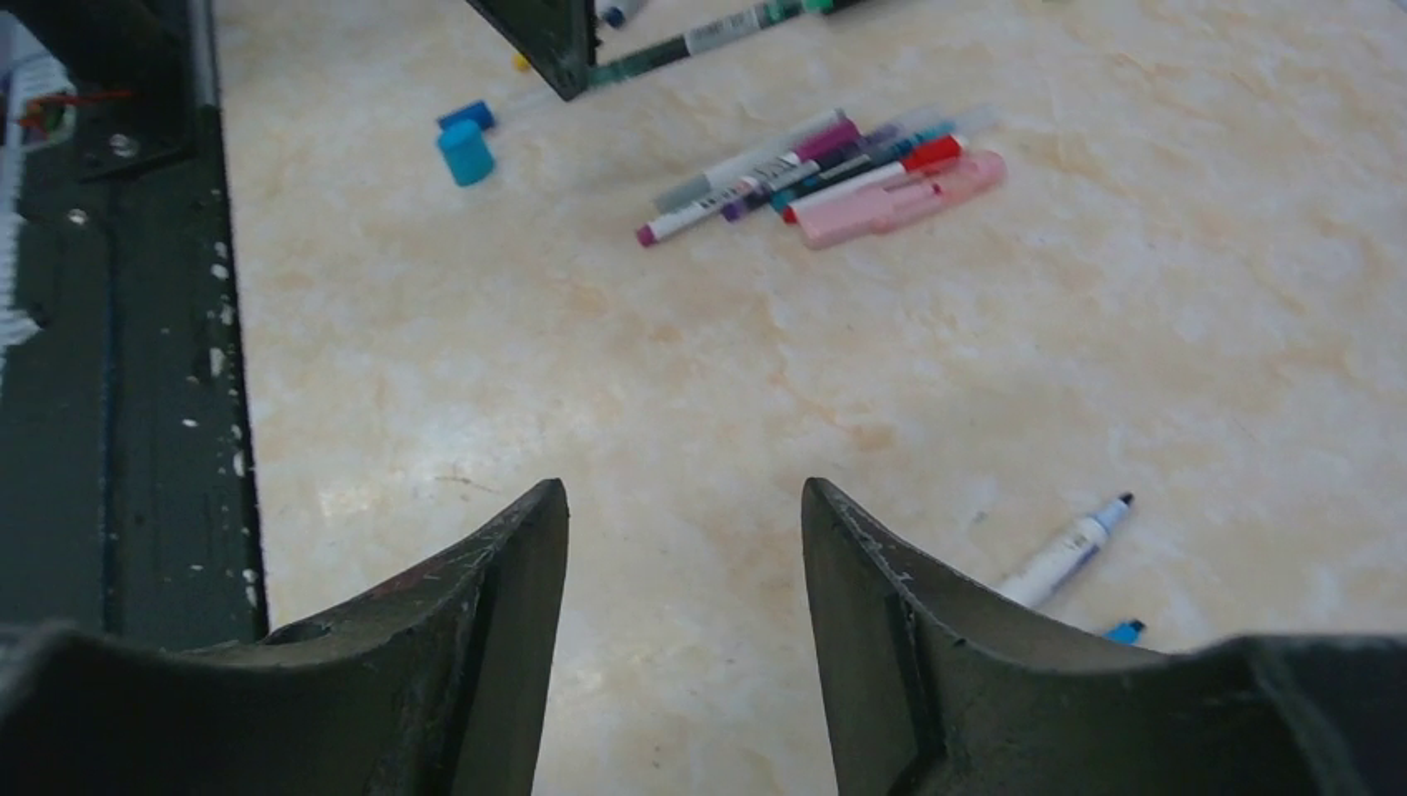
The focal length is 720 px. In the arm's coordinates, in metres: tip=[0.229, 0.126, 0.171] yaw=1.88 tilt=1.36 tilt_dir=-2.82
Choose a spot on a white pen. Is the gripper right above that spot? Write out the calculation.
White pen: pixel (1077, 543)
Spot straight below the gripper: (708, 641)
Gap right in the picture ≈ 0.153 m
Gap up in the picture ≈ 0.036 m
Picture right, in the arm's axes = (cos(yaw), sin(yaw)) = (cos(1.88), sin(1.88)) = (-0.304, 0.953)
Picture up, in the arm's axes = (-sin(yaw), cos(yaw)) = (-0.953, -0.304)
Move = gap right · picture right + gap up · picture up = 0.153 · (-0.304, 0.953) + 0.036 · (-0.953, -0.304) = (-0.081, 0.135) m
New position = tip + move = (0.229, 0.126) + (-0.081, 0.135) = (0.148, 0.261) m
Distance to move = √((-0.081)² + 0.135²) = 0.157 m
Lined up (within 0.02 m)? 0.157 ≥ 0.02, so no
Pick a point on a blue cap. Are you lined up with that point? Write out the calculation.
Blue cap: pixel (467, 153)
Spot straight below the gripper: (708, 641)
Gap right in the picture ≈ -0.134 m
Gap up in the picture ≈ 0.259 m
Picture right, in the arm's axes = (cos(yaw), sin(yaw)) = (cos(1.88), sin(1.88)) = (-0.304, 0.953)
Picture up, in the arm's axes = (-sin(yaw), cos(yaw)) = (-0.953, -0.304)
Move = gap right · picture right + gap up · picture up = -0.134 · (-0.304, 0.953) + 0.259 · (-0.953, -0.304) = (-0.206, -0.206) m
New position = tip + move = (0.229, 0.126) + (-0.206, -0.206) = (0.023, -0.080) m
Distance to move = √((-0.206)² + (-0.206)²) = 0.291 m
Lined up (within 0.02 m)? 0.291 ≥ 0.02, so no
